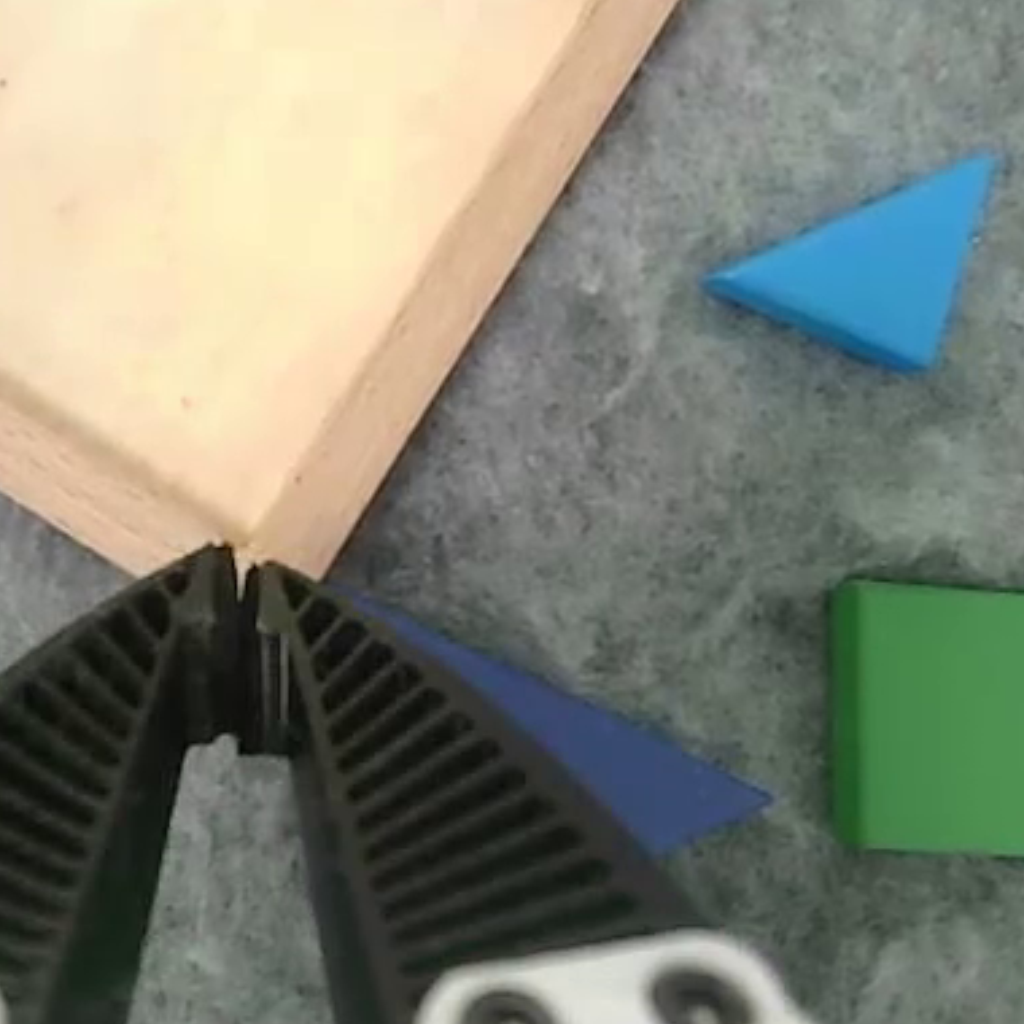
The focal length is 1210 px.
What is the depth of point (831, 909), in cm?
16.4
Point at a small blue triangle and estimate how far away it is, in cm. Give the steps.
Pixel: (869, 281)
Edge pixels: (848, 214), (918, 369)
Apparent size = √((918 − 848)² + (369 − 214)²) = 170 px
Real size ≈ 2.4 cm
Depth = focal length × real size / apparent size = 1210 × 2.4 / 170 = 17.1 cm
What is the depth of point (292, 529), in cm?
15.6
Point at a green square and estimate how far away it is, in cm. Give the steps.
Pixel: (966, 691)
Edge pixels: (967, 591), (967, 852)
Apparent size = 852 − 591 = 261 px
Real size ≈ 3.4 cm
Depth = focal length × real size / apparent size = 1210 × 3.4 / 261 = 15.8 cm
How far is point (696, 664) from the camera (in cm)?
16.6
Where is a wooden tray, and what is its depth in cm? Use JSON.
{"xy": [122, 106], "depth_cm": 16.4}
